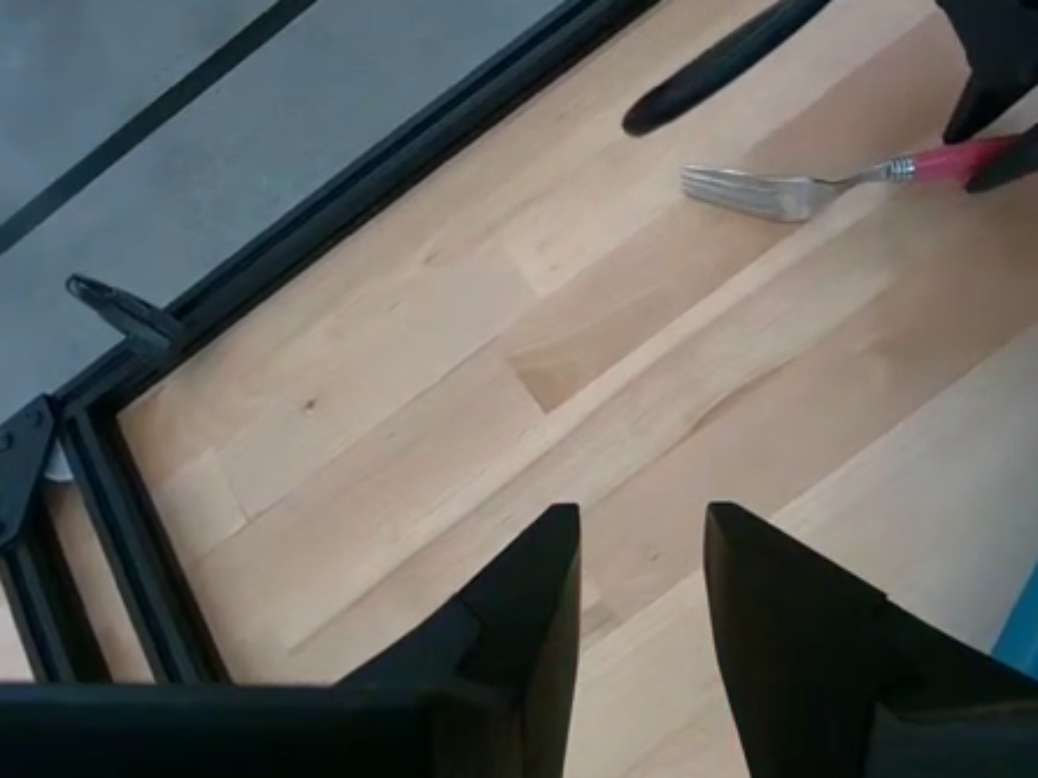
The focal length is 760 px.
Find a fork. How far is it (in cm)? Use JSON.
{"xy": [773, 196], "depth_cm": 34.7}
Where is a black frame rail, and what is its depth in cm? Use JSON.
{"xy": [68, 420], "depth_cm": 38.1}
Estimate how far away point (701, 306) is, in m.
0.341
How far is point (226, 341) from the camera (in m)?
0.394
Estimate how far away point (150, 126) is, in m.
1.602
